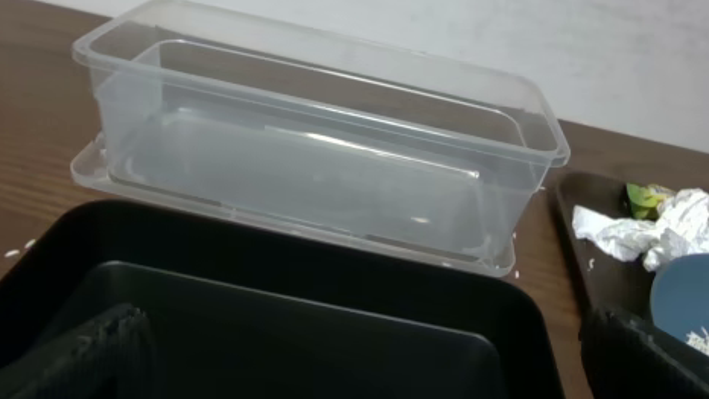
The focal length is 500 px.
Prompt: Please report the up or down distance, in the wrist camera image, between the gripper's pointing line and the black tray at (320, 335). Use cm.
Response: About 14.3 centimetres down.

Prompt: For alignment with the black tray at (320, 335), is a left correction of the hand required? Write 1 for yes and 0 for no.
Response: 1

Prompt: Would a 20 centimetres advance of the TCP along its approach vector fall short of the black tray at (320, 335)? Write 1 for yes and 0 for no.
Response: 0

